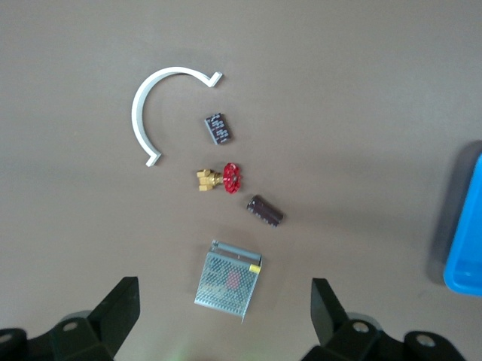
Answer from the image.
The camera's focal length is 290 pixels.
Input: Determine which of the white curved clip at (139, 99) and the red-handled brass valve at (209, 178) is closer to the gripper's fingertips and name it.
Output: The red-handled brass valve.
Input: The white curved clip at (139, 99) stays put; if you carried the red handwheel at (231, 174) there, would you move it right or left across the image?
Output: Left.
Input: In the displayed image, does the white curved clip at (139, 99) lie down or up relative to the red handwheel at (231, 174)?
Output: Up.
